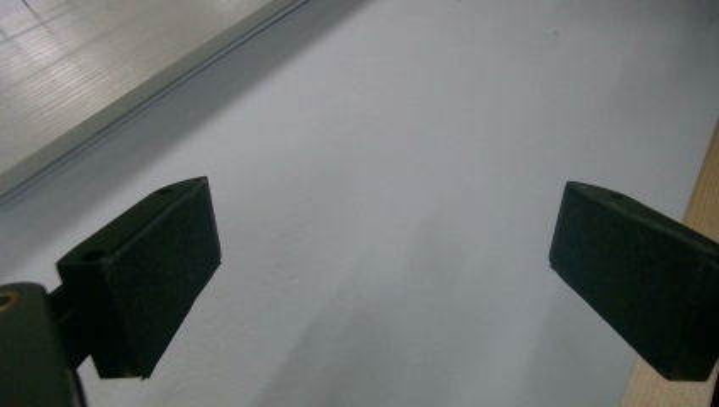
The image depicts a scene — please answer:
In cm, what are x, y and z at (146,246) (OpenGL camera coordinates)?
(-4.3, -0.9, -7.3)

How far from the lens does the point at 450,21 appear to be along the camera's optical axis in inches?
10.28

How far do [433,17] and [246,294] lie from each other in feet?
0.746

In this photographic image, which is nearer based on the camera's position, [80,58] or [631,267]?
[631,267]

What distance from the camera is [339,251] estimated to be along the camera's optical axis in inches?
6.37

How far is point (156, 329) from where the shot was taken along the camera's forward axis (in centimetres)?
7.6

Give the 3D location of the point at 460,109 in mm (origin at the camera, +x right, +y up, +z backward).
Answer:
(58, 54, -210)

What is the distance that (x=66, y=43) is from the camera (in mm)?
238

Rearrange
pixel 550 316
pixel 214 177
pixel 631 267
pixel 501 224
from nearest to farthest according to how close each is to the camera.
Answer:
pixel 631 267, pixel 550 316, pixel 501 224, pixel 214 177

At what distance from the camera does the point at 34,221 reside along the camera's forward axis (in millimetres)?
177

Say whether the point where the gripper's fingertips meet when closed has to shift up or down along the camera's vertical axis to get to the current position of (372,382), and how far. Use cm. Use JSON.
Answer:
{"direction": "down", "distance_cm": 6.2}

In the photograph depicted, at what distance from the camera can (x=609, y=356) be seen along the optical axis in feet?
0.440

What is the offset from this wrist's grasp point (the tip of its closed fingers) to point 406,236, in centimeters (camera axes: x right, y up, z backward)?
(1.1, -1.3, -5.4)

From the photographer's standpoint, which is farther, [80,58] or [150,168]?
[80,58]

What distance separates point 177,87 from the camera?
229 mm

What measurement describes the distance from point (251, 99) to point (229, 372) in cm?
15.3

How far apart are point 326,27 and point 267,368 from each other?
0.225m

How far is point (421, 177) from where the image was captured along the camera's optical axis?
184mm

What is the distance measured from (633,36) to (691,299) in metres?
0.256

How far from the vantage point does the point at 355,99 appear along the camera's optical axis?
21.8cm

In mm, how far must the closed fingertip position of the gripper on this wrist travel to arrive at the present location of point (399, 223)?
59

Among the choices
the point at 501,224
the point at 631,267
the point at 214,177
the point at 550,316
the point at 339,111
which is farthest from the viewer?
the point at 339,111

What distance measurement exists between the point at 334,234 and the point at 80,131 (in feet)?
0.494

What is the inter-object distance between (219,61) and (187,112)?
0.049 metres

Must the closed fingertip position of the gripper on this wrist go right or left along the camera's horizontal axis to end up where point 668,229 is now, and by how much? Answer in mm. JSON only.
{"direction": "right", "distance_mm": 44}

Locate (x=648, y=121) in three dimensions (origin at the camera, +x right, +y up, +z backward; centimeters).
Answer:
(15.9, 4.5, -20.1)

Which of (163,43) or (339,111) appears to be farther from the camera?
(163,43)
